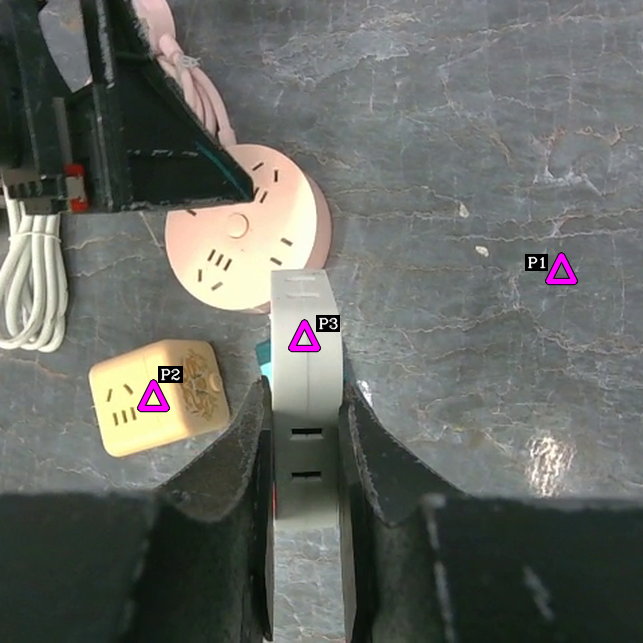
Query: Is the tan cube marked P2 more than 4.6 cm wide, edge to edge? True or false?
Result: True.
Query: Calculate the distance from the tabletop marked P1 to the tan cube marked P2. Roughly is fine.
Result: approx 24 cm
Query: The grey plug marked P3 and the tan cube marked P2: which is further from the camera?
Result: The tan cube lies farther out.
